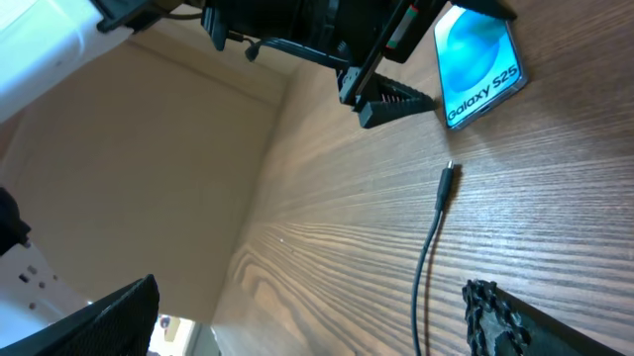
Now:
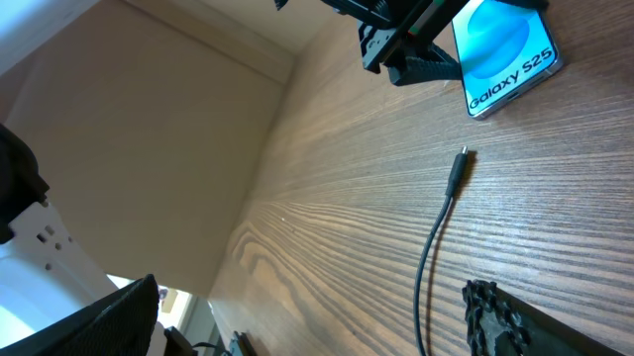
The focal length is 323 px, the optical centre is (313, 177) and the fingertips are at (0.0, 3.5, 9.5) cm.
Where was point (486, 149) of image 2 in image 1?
[471, 163]
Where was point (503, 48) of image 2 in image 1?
[477, 63]
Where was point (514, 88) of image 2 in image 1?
[485, 102]
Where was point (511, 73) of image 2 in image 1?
[483, 87]
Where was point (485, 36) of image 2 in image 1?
[462, 50]
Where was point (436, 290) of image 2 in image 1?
[432, 304]
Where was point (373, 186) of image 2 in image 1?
[367, 203]
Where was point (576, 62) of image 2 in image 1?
[545, 77]
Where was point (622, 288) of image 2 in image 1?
[607, 293]
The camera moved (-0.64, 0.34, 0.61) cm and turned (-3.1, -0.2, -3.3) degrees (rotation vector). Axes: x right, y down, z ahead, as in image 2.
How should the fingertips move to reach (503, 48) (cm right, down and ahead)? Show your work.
Same point in image 1: (477, 63)
Lens distortion: small, but the shift is too small to rely on once the turn is undone
Depth by eye ≈ 24.4 cm
Right of the camera ≈ 14.6 cm
Down from the camera ≈ -9.9 cm
Offset = (right, down, depth) - fingertips = (14.6, -9.9, 24.4) - (0.0, 3.5, 9.5) = (14.6, -13.4, 14.9) cm
If I closed now, would that point be between the fingertips? no
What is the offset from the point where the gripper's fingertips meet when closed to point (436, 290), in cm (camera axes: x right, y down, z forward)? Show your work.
Same point in image 1: (432, 304)
Lens distortion: small
Without the rotation = (432, 304) rotated by (3.1, 0.2, 3.3) degrees = (424, 291)
Parallax in x = 424 - 436 = -12 px
Pixels from centre = 424 - 313 = 111 px
Depth = (focal length * move right - pixels from centre * move ahead) / parallax = (323 * (-0.64) - 111 * 0.61) / (-12) = (-206.72 - 67.71) / (-12) = -274.43 / (-12) = 22.9 cm
Right of the camera = (x - centre x) * depth / focal length = (436 - 313) * 22.9 / 323 = 8.7 cm
Down from the camera = (y - centre y) * depth / focal length = (290 - 177) * 22.9 / 323 = 8.0 cm
Offset = (right, down, depth) - fingertips = (8.7, 8.0, 22.9) - (0.0, 3.5, 9.5) = (8.7, 4.5, 13.4) cm
If I closed now, would that point be between the fingertips? no
